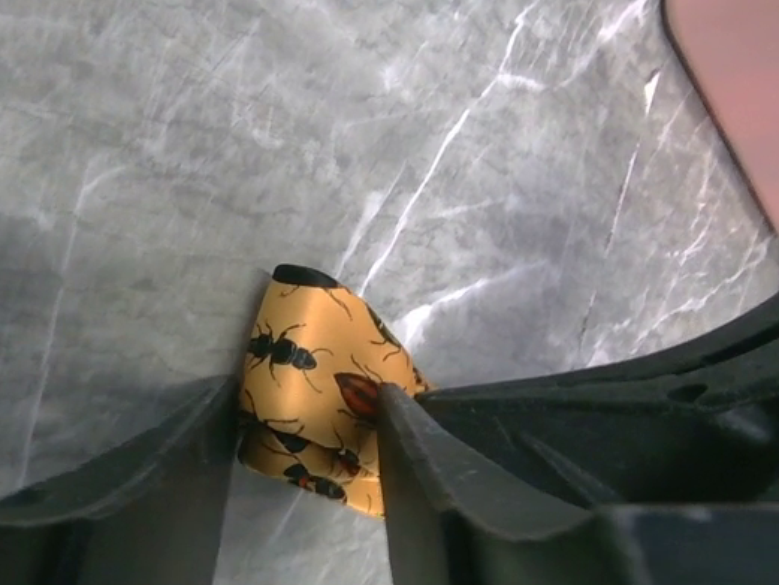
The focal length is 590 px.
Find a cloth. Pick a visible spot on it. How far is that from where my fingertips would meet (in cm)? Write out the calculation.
Where the fingertips would meet: at (303, 393), depth ≈ 14.9 cm
Cloth: at (320, 353), depth ≈ 13.9 cm
Forward = object depth - fingertip depth = 13.9 - 14.9 = -1.0 cm
Right of the fingertips ≈ 0.4 cm
Down from the fingertips ≈ -1.1 cm
Distance = √(forward² + right² + down²) = √((-1.0)² + 0.4² + (-1.1)²) = 1.5 cm
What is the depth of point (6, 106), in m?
0.113
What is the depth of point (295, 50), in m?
0.152
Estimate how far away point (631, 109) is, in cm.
27.1
